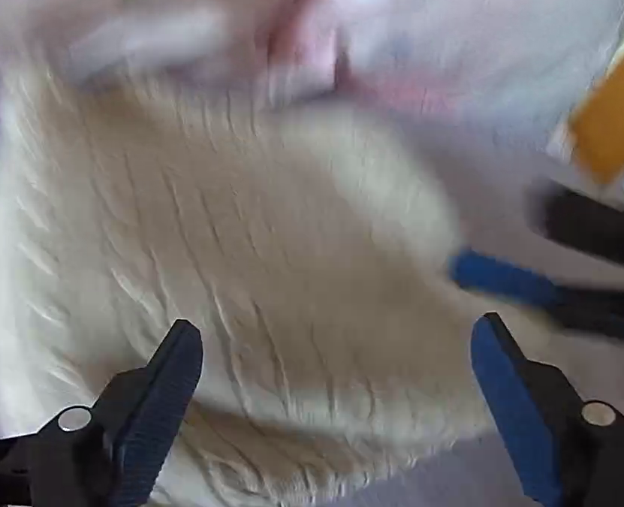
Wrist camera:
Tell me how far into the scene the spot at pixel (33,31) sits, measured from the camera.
215 mm.
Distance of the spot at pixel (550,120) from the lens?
552 mm.
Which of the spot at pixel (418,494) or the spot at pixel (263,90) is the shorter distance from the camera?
The spot at pixel (418,494).
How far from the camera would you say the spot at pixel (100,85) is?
272 mm.
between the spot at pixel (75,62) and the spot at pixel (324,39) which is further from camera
The spot at pixel (324,39).
